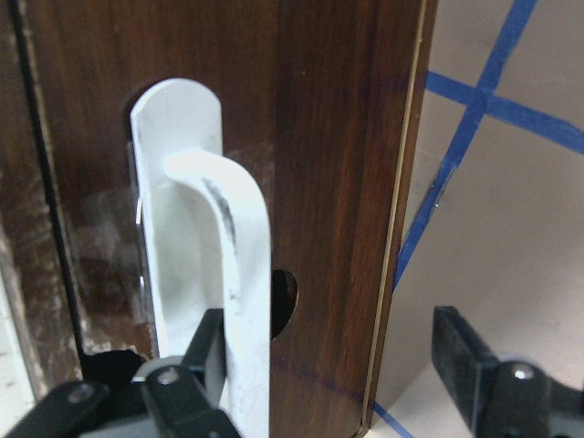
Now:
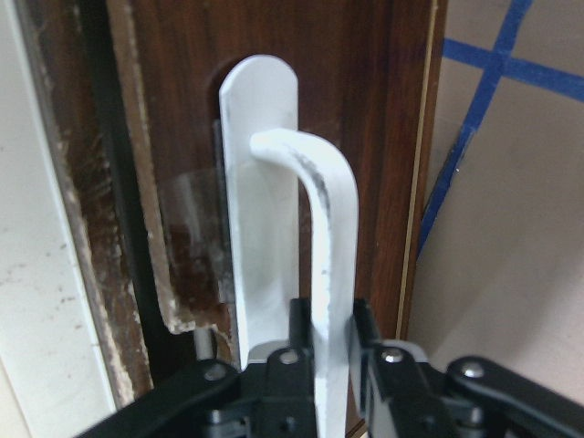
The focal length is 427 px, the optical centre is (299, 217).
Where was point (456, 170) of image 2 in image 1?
[435, 205]
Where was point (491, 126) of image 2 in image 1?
[472, 163]
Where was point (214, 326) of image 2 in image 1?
moved
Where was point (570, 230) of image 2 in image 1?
[549, 275]
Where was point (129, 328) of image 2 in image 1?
hidden
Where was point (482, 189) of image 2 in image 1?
[461, 227]
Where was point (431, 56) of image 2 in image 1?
[413, 88]
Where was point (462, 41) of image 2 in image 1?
[445, 75]
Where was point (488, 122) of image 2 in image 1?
[469, 160]
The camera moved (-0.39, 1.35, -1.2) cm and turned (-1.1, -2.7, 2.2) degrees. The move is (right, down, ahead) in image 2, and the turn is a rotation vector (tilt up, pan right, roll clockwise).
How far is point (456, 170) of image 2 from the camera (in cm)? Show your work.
Match in image 1: (435, 205)
Lens distortion: small
With the camera's turn undone = (435, 205) rotated by (1.1, 2.7, -2.2) degrees = (457, 191)
Parallax in y = 191 - 170 = 21 px
Pixels from centre = 191 - 217 = -26 px
Depth = (focal length * move down - pixels from centre * move ahead) / parallax = (427 * 1.35 - (-26) * (-1.2)) / 21 = (576.45 - 31.2) / 21 = 545.25 / 21 = 26.0 cm
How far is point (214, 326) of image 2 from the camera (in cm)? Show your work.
Match in image 1: it moved, so can't triangulate
Depth ~ 14.8 cm
